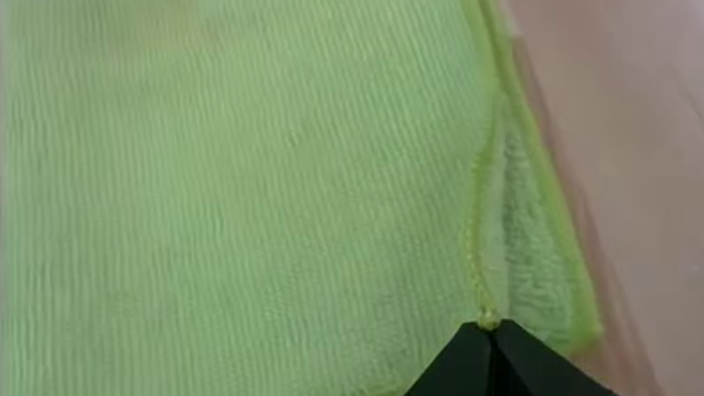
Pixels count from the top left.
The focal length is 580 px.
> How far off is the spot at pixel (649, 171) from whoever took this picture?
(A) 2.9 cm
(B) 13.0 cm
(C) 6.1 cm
(B)
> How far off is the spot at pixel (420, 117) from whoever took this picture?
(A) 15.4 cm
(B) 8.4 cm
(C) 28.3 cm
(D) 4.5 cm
(A)
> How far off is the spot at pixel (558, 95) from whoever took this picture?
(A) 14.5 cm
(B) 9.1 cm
(A)
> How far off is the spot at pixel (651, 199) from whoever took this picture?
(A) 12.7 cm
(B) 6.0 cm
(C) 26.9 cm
(A)
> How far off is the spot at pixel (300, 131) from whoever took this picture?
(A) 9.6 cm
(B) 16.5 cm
(B)
